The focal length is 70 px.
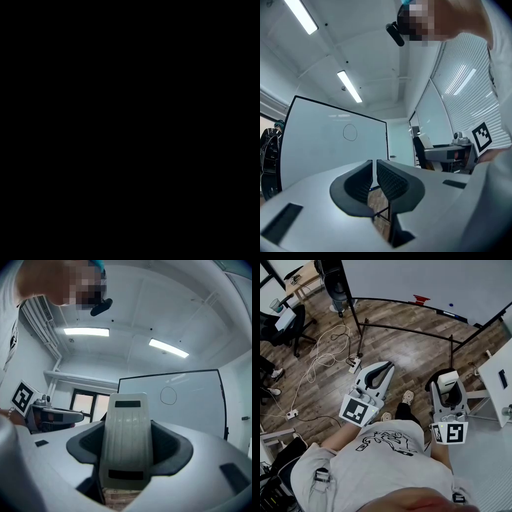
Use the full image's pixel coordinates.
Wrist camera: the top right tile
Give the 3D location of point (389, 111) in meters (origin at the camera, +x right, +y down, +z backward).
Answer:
(0.169, -0.641, -3.258)

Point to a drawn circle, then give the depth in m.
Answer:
(349,132), 0.700 m

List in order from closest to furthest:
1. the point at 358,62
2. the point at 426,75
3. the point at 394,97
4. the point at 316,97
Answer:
the point at 426,75, the point at 358,62, the point at 316,97, the point at 394,97

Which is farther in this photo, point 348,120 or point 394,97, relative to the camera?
point 394,97

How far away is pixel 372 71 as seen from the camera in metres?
1.825

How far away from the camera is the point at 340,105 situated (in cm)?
284.0

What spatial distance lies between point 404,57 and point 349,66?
1484 mm

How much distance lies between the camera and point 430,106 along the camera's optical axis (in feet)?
4.485

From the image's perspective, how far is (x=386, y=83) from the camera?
2329mm

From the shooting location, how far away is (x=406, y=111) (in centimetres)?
305.1

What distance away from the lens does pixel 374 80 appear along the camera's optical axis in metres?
2.161

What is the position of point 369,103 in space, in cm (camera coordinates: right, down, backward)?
(-76.8, -106.4, -327.2)

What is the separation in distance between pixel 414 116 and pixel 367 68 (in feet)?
6.768

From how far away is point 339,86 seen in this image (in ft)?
6.343

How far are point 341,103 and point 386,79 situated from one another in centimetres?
207.9

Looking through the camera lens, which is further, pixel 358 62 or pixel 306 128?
pixel 358 62

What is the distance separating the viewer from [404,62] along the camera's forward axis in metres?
1.724

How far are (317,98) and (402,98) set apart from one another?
3375 millimetres
